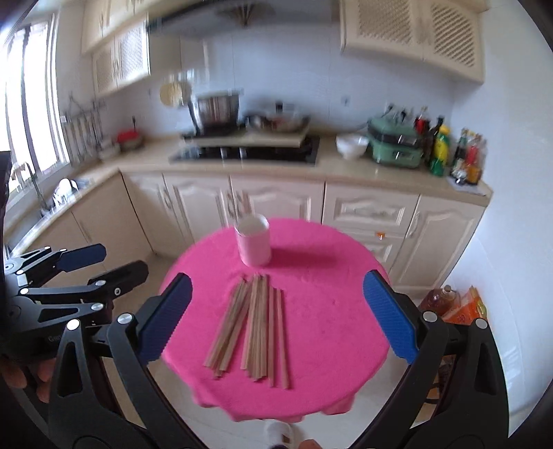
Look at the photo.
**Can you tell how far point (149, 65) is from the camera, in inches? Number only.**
34.9

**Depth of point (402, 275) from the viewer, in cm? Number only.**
100.5

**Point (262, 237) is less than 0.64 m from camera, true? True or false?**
true

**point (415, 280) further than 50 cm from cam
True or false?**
true

